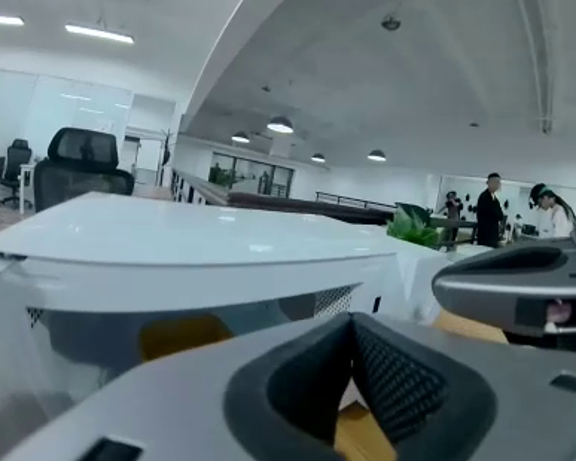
### How far is point (197, 94) from me, looking through this camera (metres)? Round it. Format: JSON
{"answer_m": 2.7}

### Please tell me the depth of point (231, 156) as seen from the camera. Report lengths in metres. Round it. Format: JSON
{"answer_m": 5.2}

### Tell me how far into the scene point (213, 23) sits, measured from the camera. Report lengths in metres. Round it. Format: JSON
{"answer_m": 2.5}

### Tell me how far it is between point (231, 156) and point (197, 94). Report lengths in metres. Round it. Format: JSON
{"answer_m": 2.5}

### Point (471, 344) closer than 0.027 metres to the lens? Format: JSON
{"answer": false}

### depth from camera for point (378, 23)
Report lengths in metres. Round it. Format: JSON
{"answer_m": 1.8}

